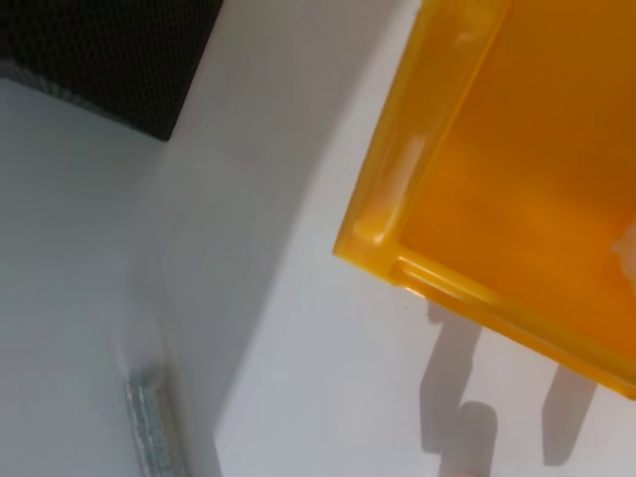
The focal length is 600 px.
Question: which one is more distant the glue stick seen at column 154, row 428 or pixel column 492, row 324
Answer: glue stick seen at column 154, row 428

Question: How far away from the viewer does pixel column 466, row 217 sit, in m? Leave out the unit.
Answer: 0.194

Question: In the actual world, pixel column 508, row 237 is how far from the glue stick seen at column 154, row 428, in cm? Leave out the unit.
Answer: 12.9

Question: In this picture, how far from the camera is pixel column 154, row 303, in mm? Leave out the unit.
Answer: 205

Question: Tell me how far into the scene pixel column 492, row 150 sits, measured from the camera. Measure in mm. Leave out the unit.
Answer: 195

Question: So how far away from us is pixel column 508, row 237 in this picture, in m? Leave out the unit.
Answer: 0.193

